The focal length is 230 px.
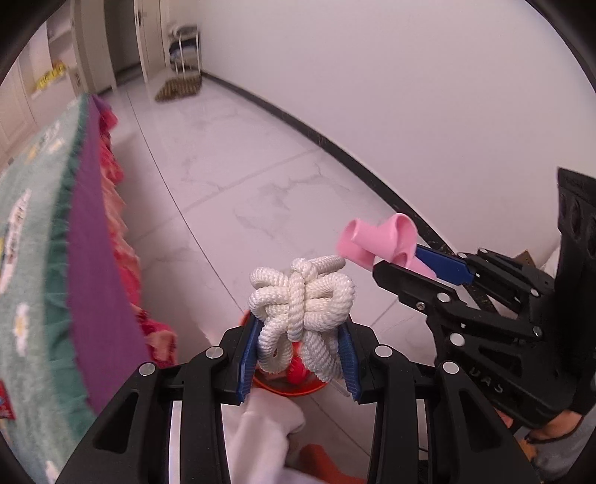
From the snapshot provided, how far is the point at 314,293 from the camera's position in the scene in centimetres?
9.6

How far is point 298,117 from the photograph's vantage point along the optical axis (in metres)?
1.135

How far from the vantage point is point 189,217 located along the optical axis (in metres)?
0.842

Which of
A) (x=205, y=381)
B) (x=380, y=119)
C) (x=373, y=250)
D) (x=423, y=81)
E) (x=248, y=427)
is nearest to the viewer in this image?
(x=205, y=381)

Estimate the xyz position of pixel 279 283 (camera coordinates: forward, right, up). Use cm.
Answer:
(10.0, -0.8, -1.2)

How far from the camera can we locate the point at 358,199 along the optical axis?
3.221ft

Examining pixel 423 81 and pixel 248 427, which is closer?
pixel 248 427

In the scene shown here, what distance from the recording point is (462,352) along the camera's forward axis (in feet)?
0.210

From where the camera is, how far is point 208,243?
79.8 centimetres

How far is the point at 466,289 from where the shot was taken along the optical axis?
83.5cm

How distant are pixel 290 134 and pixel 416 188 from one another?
75.5cm

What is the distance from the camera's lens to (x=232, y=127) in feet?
3.851

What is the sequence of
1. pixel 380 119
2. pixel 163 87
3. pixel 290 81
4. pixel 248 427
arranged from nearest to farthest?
pixel 248 427 → pixel 380 119 → pixel 290 81 → pixel 163 87

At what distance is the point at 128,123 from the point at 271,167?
137.3 cm

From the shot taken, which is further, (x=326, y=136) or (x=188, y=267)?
(x=326, y=136)

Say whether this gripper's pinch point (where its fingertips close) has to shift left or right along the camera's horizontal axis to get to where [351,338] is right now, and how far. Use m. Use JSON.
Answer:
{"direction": "right", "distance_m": 0.022}

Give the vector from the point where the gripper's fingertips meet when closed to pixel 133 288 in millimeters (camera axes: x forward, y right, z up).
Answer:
(346, -420, -48)

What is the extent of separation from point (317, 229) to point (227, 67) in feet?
5.174

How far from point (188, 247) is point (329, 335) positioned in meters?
0.804

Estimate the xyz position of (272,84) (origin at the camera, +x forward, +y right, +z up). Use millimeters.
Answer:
(1102, -147, 1041)

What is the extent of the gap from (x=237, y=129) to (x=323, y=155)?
53.7 cm

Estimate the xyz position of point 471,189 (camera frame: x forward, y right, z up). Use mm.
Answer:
(635, 643, 244)

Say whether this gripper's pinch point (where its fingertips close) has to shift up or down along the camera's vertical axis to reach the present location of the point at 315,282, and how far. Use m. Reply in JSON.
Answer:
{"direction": "up", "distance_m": 0.024}

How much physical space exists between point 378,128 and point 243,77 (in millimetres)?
1129

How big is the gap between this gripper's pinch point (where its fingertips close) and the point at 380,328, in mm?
700

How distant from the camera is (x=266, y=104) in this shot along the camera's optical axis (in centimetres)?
125.0
